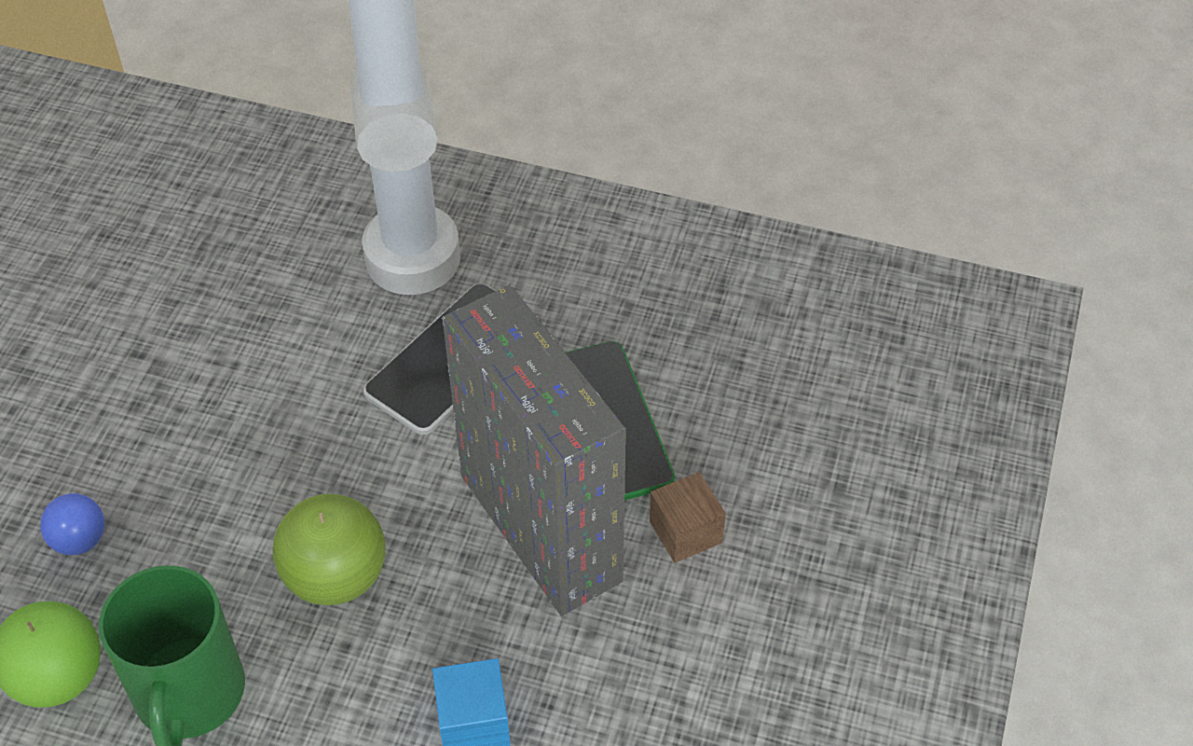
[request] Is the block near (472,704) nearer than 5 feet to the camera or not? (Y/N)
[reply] Y
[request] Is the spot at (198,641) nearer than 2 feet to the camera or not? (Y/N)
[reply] N
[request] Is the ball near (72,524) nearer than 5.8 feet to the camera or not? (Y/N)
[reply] Y
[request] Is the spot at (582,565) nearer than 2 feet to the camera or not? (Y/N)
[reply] N
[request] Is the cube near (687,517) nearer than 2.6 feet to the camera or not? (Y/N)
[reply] N
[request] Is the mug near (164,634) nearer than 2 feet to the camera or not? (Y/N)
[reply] N
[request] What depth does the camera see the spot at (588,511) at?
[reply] 3.8 feet
